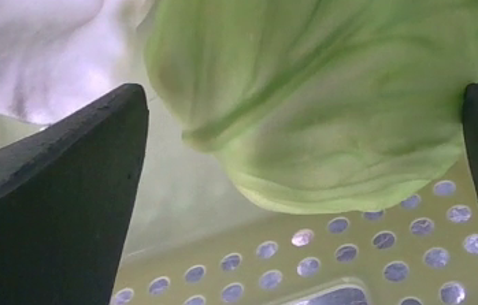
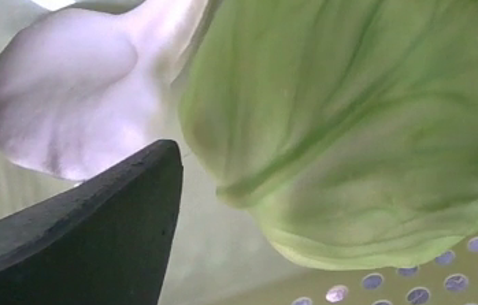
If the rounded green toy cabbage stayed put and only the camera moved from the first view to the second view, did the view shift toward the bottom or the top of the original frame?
the top
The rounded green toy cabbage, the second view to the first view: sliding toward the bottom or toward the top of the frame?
toward the top
